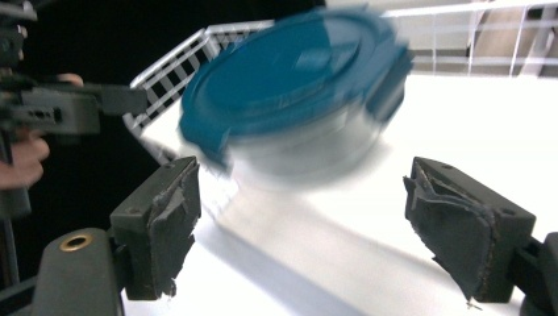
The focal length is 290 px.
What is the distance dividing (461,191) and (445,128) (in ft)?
1.33

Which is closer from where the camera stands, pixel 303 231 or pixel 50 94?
pixel 50 94

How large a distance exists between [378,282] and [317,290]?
7.3 centimetres

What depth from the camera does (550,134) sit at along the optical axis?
14.05 inches

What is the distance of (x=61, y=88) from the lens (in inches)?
8.80

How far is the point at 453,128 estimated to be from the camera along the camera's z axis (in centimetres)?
41.8

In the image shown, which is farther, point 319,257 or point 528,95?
point 528,95

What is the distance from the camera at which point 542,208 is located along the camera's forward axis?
305 millimetres

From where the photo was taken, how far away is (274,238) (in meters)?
0.40

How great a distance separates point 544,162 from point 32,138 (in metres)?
0.55

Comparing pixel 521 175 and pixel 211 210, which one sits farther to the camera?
pixel 211 210

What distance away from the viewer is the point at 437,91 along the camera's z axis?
19.00 inches

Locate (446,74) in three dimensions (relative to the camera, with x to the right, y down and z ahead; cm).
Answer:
(29.9, -14.8, 50.5)

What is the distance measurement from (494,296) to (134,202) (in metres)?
0.09

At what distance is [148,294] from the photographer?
73 millimetres

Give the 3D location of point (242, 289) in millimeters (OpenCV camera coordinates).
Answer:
(-47, 173, 377)

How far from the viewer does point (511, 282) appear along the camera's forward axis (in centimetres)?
6.8
